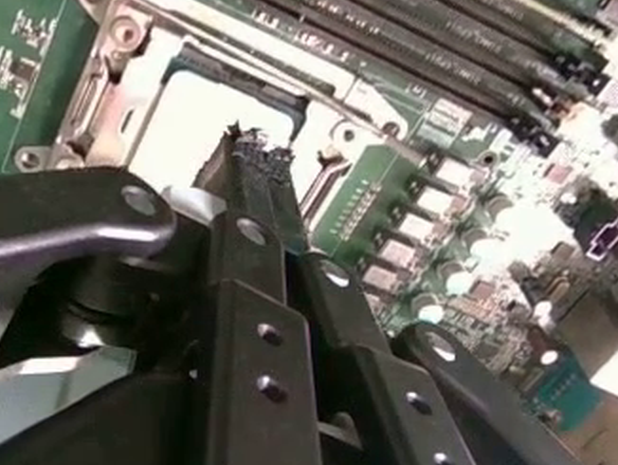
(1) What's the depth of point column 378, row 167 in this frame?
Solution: 23.6cm
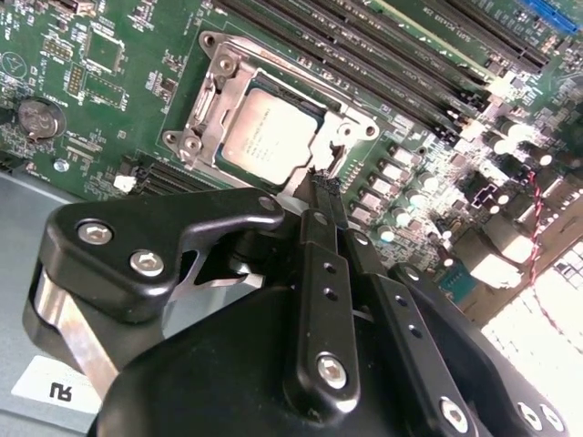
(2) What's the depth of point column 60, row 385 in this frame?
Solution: 13.8cm
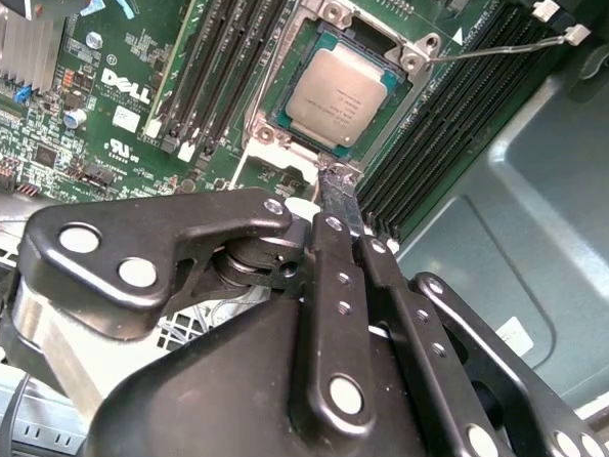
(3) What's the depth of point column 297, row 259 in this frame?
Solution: 11.4cm
